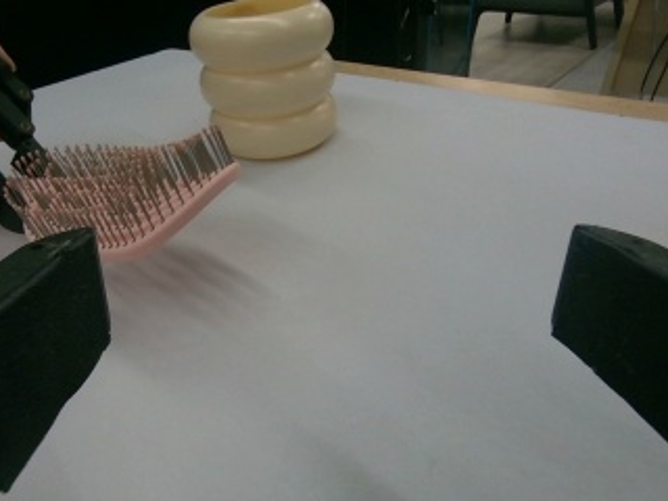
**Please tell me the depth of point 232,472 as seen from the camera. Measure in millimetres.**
Roughly 151 mm

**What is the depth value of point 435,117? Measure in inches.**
Roughly 15.4 in

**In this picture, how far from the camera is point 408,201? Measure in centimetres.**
Roughly 28.4 cm

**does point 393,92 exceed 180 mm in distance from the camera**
Yes

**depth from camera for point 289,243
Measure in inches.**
Roughly 10.1 in

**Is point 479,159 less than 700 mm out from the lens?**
Yes

